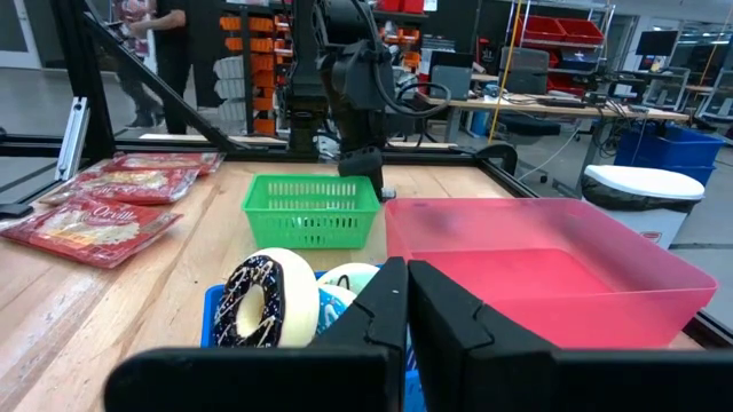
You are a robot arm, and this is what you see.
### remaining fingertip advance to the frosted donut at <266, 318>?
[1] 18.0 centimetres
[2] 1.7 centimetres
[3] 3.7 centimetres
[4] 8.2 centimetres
[4] 8.2 centimetres

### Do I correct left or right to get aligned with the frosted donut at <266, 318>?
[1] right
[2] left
[2] left

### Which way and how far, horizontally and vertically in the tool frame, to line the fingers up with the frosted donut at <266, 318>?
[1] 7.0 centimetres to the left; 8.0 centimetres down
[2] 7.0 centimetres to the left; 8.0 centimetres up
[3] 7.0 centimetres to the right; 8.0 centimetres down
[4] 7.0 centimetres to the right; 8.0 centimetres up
[1] 7.0 centimetres to the left; 8.0 centimetres down

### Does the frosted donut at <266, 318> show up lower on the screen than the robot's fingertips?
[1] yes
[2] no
[1] yes

